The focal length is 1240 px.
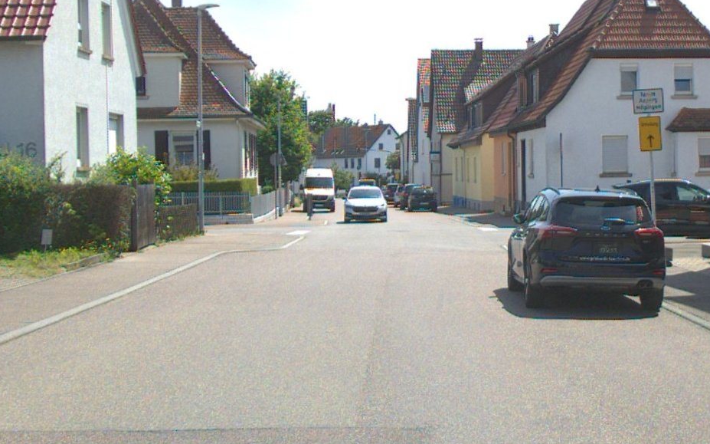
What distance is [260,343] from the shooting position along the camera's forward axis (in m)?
12.5

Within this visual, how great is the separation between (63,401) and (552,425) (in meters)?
3.70

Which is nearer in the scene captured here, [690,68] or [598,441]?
[598,441]

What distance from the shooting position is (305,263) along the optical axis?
25.5 metres

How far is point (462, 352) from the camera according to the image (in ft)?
38.5

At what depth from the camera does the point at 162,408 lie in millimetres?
9124

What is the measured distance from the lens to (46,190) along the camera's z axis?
977 inches

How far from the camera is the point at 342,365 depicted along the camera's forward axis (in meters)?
10.9

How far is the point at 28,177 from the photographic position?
2524 cm

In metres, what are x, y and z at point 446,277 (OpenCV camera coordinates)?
(1.56, 0.90, 21.17)

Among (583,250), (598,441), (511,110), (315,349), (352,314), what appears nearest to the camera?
(598,441)

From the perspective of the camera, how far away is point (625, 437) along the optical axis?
772cm

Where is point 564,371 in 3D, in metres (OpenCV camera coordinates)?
(1.78, 1.22, 10.49)

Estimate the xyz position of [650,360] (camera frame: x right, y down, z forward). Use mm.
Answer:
(2684, 1202, 11068)

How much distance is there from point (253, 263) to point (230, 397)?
1601cm

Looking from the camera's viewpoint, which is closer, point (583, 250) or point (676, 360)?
point (676, 360)

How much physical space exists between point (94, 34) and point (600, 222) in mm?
19426

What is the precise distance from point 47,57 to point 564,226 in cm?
1560

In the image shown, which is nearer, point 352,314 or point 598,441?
point 598,441

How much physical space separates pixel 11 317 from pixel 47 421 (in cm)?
689

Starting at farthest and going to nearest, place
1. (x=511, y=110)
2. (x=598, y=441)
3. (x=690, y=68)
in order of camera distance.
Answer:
(x=511, y=110) → (x=690, y=68) → (x=598, y=441)

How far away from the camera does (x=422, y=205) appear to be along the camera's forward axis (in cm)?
7256

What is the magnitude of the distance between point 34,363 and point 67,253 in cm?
1366
